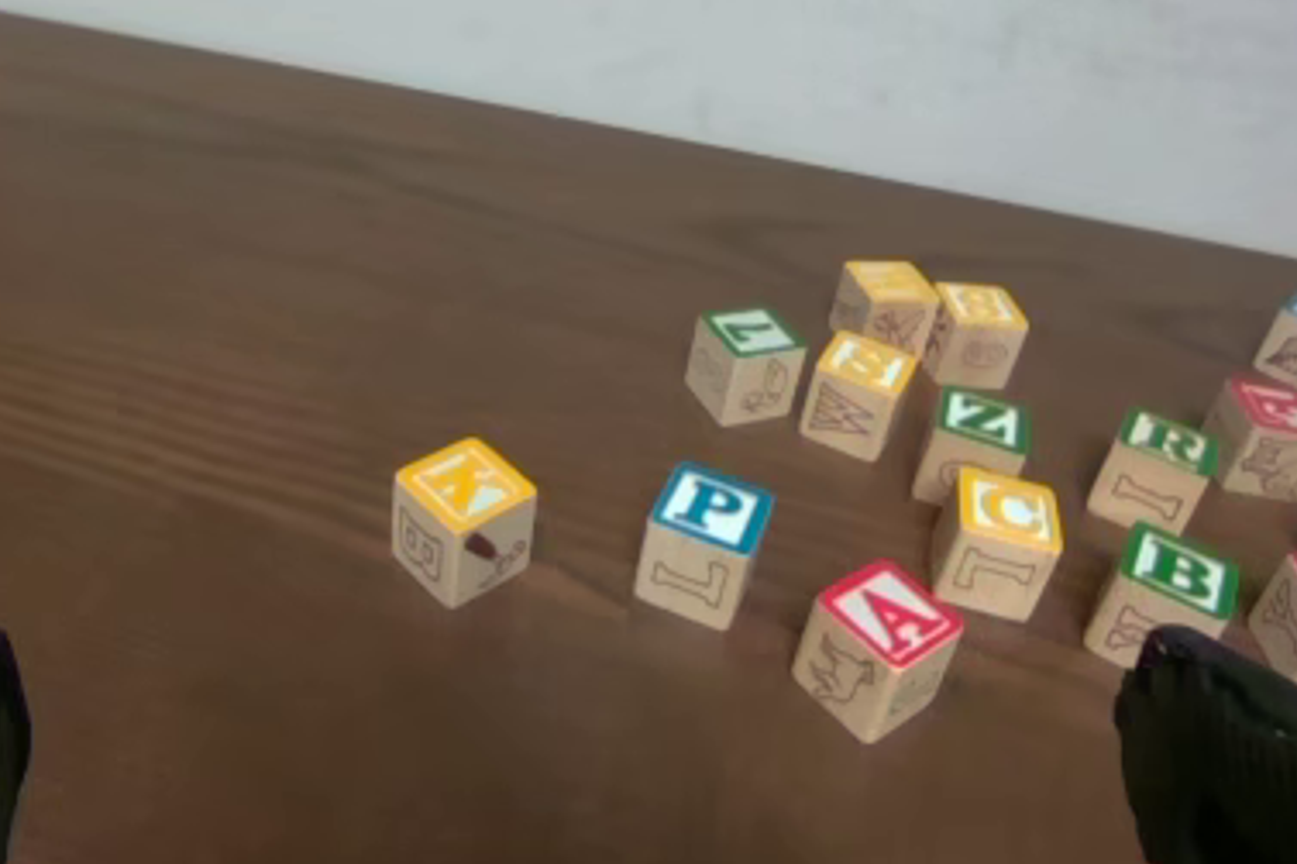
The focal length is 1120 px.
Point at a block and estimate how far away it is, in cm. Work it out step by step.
Location: (882, 635)
Opposite edges: (826, 712), (920, 589)
Size in the image = sqrt((920 - 826)^2 + (712 - 589)^2) = 155 px
Physical size ≈ 4.1 cm
Depth = focal length * physical size / size in the image = 1120 * 4.1 / 155 = 29.6 cm
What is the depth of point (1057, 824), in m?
0.280
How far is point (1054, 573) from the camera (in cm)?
35.8
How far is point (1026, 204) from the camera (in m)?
0.604
